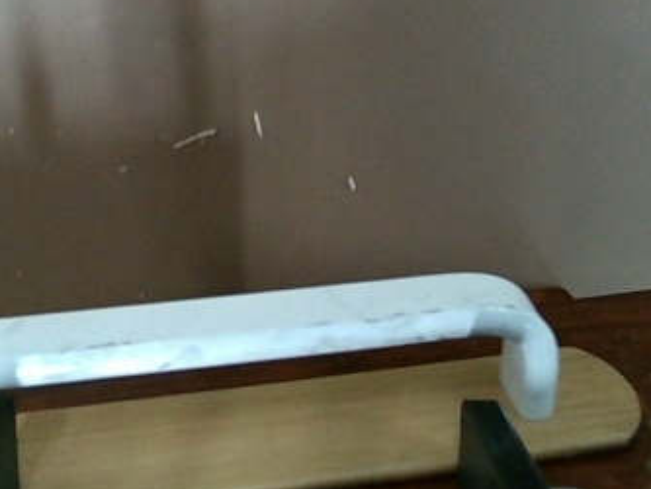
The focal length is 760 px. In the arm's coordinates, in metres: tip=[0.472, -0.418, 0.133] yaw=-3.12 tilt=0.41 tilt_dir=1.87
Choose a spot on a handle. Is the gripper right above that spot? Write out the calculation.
Handle: pixel (126, 341)
Where the gripper would land: (212, 127)
Gap right in the picture ≈ -0.020 m
Gap up in the picture ≈ 0.025 m (as if seen from straight overhead; perspective puts the point's pixel below the landing spot)
Picture right, in the arm's axes = (cos(yaw), sin(yaw)) = (cos(-3.12), sin(-3.12)) = (-1.000, -0.022)
Picture up, in the arm's axes = (-sin(yaw), cos(yaw)) = (0.022, -1.000)
Move = gap right * picture right + gap up * picture up = -0.020 * (-1.000, -0.022) + 0.025 * (0.022, -1.000) = (0.021, -0.025) m
Goal = tip + move = (0.472, -0.418) + (0.021, -0.025) = (0.493, -0.443) m
Distance to move = sqrt(0.021^2 + (-0.025)^2) = 0.033 m
Lined up (within 0.02 m)? 0.033 >= 0.02, so no
